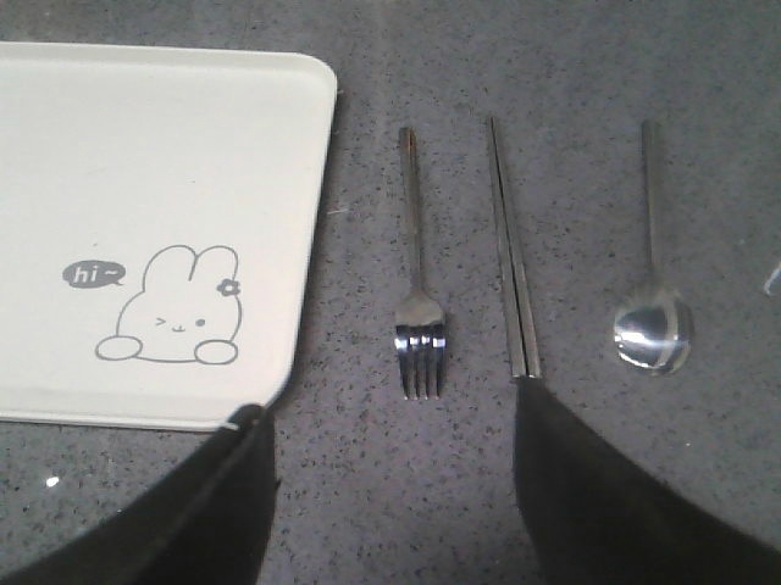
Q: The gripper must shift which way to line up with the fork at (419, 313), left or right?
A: right
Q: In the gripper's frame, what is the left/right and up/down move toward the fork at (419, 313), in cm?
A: right 1.2 / down 5.0
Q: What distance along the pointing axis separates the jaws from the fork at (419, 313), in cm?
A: 17.4
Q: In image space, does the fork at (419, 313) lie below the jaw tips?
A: no
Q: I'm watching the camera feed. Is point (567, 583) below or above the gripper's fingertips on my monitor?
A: below
